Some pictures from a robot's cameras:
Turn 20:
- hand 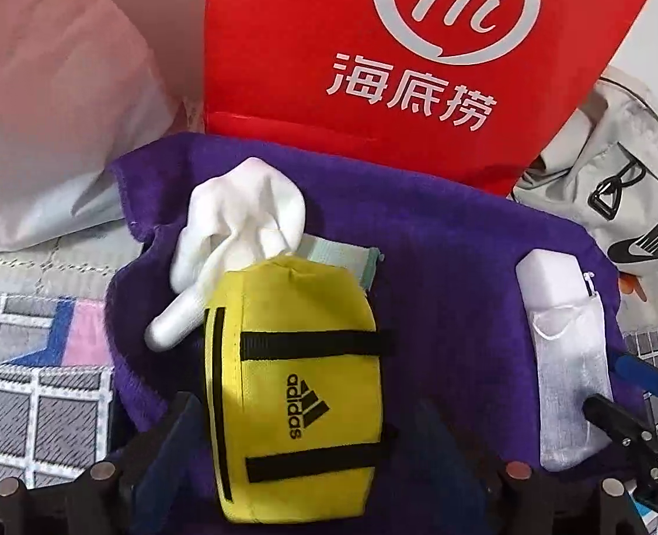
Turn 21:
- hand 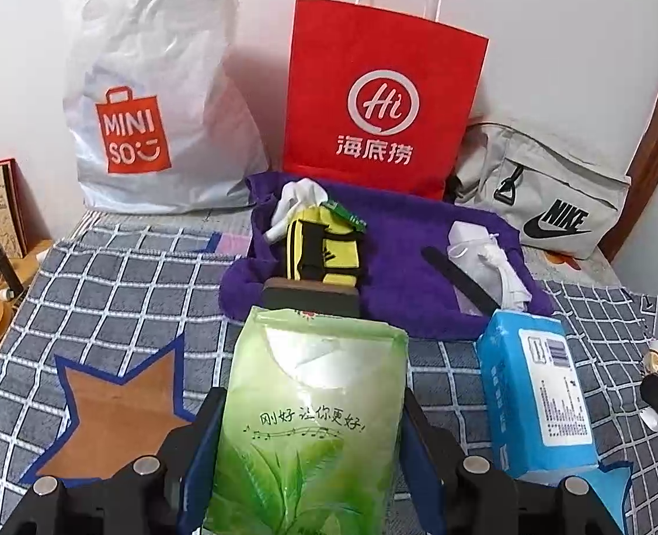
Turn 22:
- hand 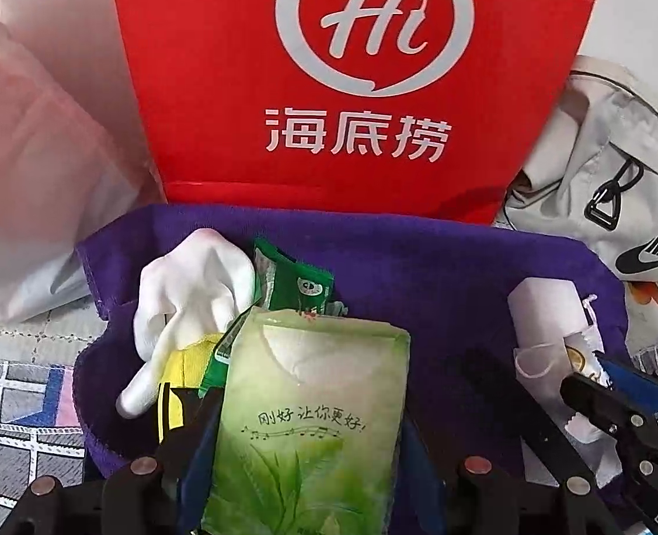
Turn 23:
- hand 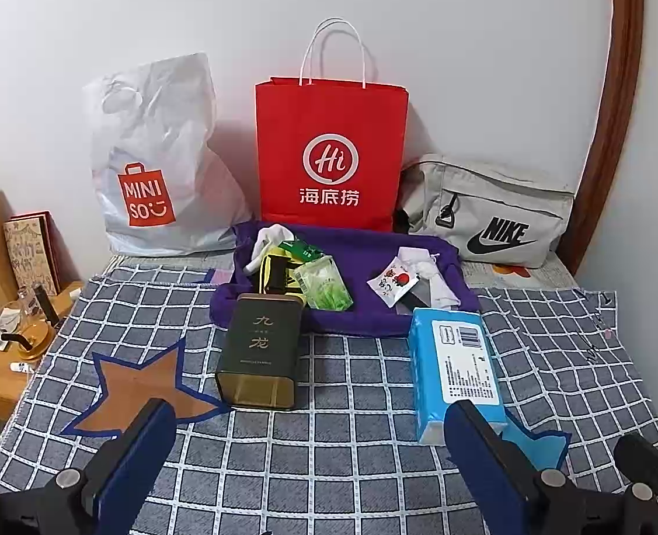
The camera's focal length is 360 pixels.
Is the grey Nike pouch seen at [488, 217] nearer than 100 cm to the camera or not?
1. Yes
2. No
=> 1.
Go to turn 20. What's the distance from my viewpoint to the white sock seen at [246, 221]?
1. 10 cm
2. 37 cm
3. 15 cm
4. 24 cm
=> 3.
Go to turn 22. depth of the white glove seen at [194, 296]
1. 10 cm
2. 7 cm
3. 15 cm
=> 3.
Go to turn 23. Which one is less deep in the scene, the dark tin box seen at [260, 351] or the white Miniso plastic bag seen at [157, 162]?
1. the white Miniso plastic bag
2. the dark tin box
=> 2.
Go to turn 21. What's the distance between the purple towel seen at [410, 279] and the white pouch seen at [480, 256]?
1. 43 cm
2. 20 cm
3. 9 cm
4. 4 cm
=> 3.
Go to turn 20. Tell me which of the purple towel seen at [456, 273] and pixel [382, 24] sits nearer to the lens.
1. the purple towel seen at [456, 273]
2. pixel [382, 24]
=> 2.
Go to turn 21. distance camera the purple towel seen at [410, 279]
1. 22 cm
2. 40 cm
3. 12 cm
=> 2.
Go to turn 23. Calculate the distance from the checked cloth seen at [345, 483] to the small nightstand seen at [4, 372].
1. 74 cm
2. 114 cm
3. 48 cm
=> 1.
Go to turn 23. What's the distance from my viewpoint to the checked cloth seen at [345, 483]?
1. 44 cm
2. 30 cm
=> 2.
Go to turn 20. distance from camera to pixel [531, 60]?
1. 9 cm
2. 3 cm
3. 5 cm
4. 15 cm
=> 4.
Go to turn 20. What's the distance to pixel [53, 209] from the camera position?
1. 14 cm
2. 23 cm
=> 1.
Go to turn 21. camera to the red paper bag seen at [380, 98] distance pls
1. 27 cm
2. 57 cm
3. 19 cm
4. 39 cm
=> 4.
